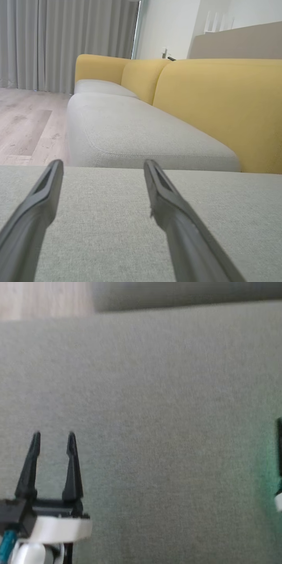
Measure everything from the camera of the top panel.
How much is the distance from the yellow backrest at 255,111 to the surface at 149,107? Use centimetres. 55.7
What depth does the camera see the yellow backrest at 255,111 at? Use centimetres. 80.3
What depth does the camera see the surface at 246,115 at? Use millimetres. 834
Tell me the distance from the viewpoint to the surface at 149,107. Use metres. 1.220
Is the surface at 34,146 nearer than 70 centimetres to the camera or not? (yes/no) no
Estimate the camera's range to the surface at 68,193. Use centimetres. 29.2
